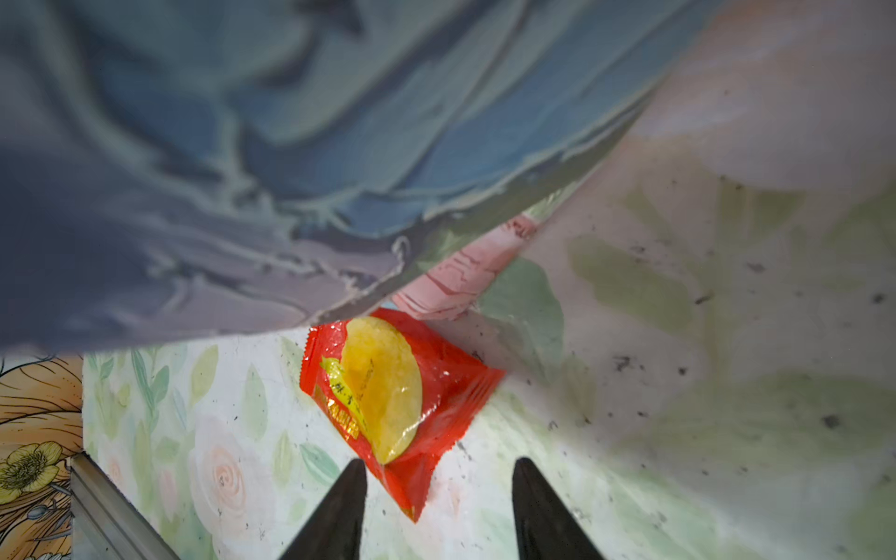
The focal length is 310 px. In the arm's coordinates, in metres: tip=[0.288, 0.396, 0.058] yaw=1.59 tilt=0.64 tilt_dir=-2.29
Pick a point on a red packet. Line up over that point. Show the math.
Red packet: pixel (397, 402)
Spot straight below the gripper: (490, 416)
Offset right in the image ≈ -0.032 m
Offset up in the image ≈ 0.008 m
Image right, in the arm's axes = (cos(yaw), sin(yaw)) = (cos(1.59), sin(1.59)) = (-0.019, 1.000)
Image up, in the arm's axes = (-sin(yaw), cos(yaw)) = (-1.000, -0.019)
Move = offset right × image right + offset up × image up = -0.032 × (-0.019, 1.000) + 0.008 × (-1.000, -0.019) = (-0.007, -0.032) m
Target = tip + move = (0.288, 0.396) + (-0.007, -0.032) = (0.281, 0.364) m
Length of the move = √((-0.007)² + (-0.032)²) = 0.033 m
Lined up to begin with (within 0.02 m)? 0.033 ≥ 0.02, so no
